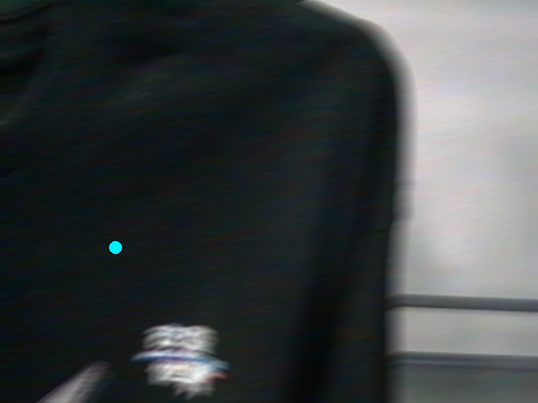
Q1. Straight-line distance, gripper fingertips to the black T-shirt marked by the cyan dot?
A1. 8.6 in

